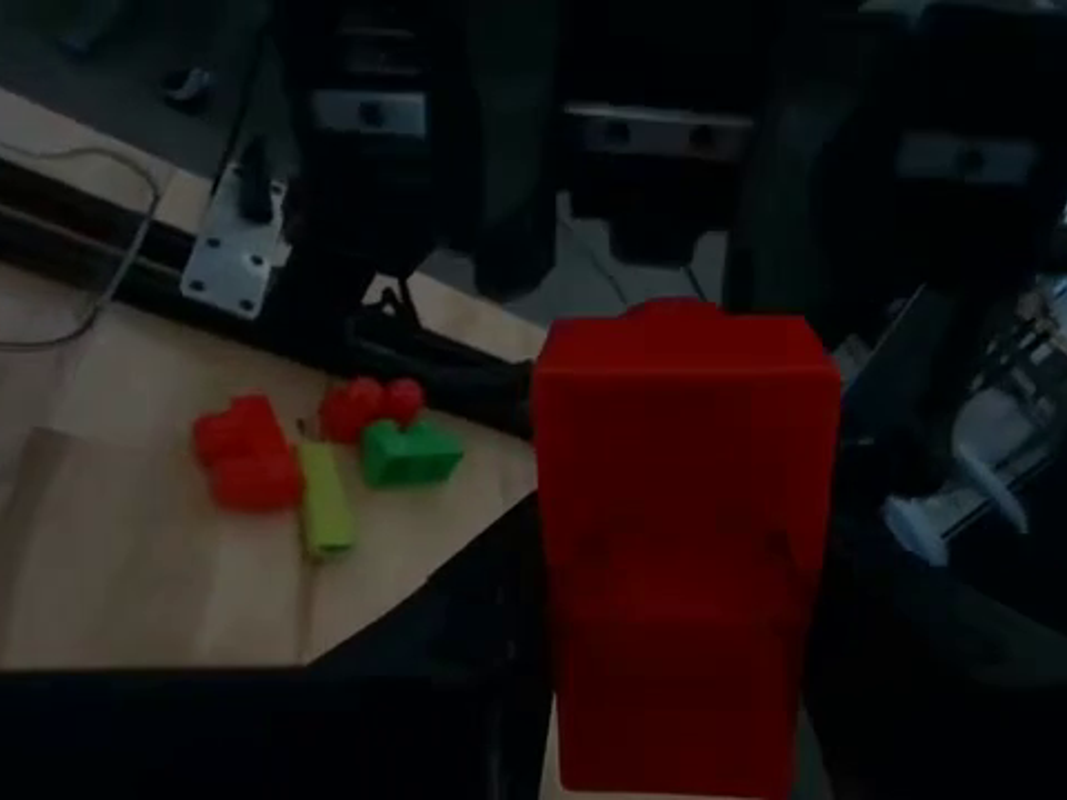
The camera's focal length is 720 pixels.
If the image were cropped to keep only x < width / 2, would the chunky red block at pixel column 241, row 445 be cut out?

no

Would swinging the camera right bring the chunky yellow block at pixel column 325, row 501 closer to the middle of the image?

no

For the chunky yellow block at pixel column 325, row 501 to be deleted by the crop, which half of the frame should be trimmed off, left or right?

left

